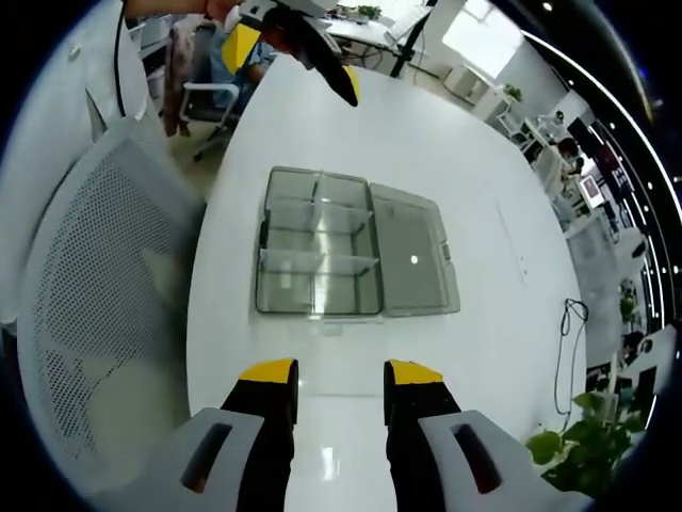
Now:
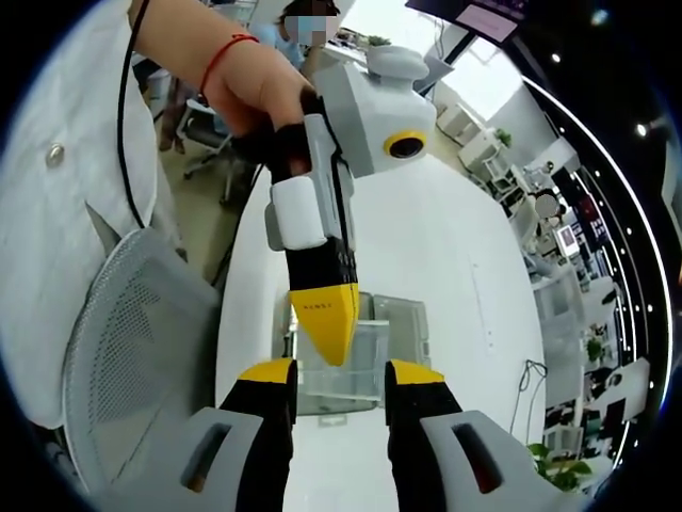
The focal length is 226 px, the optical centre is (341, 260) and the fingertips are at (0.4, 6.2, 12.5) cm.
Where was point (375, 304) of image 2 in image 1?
[374, 197]
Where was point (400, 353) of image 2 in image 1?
[412, 253]
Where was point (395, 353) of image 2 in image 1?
[407, 253]
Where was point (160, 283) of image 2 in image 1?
[138, 170]
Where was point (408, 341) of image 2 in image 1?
[422, 242]
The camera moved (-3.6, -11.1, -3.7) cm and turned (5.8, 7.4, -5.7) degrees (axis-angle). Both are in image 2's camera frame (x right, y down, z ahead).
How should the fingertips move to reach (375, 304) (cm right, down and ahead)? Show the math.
In image 1: (374, 197)
Lens distortion: small
Without the rotation = (374, 197) rotated by (-5.8, -7.4, 5.7) degrees = (349, 224)
Parallax in y = 224 - 304 = -80 px
Pixels from centre = 224 - 260 = -36 px
Depth = (focal length × move down - pixels from centre × move ahead) / parallax = (226 × (-11.1) - (-36) × (-3.7)) / (-80) = (-2508.6 - 133.2) / (-80) = -2641.8 / (-80) = 33.0 cm
Right of the camera = (x - centre x) × depth / focal length = (375 - 341) × 33.0 / 226 = 5.0 cm
Down from the camera = (y - centre y) × depth / focal length = (304 - 260) × 33.0 / 226 = 6.4 cm
Offset = (right, down, depth) - fingertips = (5.0, 6.4, 33.0) - (0.4, 6.2, 12.5) = (4.6, 0.2, 20.5) cm
Between the fingers? no
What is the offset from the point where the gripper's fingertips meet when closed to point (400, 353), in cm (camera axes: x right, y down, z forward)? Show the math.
In image 1: (412, 253)
Lens distortion: too large to triangulate
Depth ≈ 31.2 cm
Right of the camera ≈ 8.8 cm
Down from the camera ≈ 14.0 cm
Offset = (right, down, depth) - fingertips = (8.8, 14.0, 31.2) - (0.4, 6.2, 12.5) = (8.4, 7.8, 18.7) cm
Between the fingers? no
